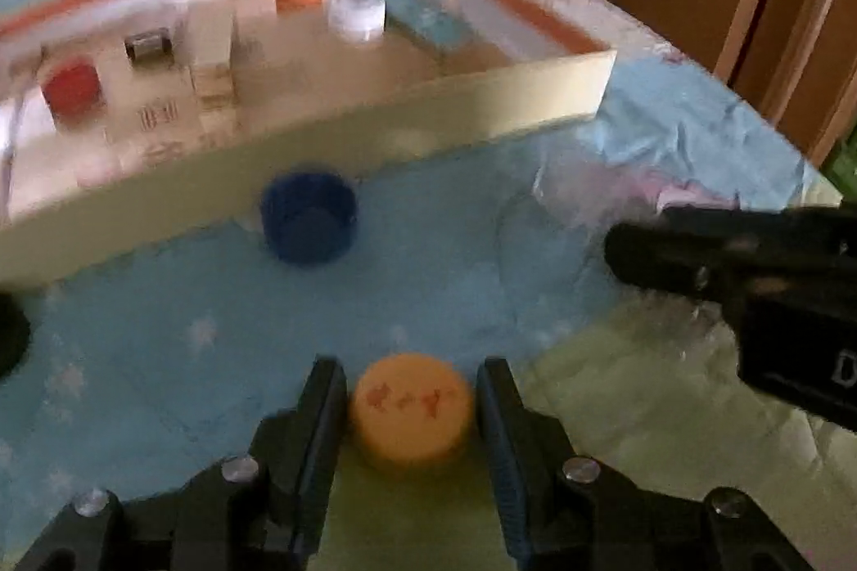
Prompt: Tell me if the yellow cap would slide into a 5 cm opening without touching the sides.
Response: yes

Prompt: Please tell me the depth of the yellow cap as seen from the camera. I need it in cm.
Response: approximately 10.8 cm

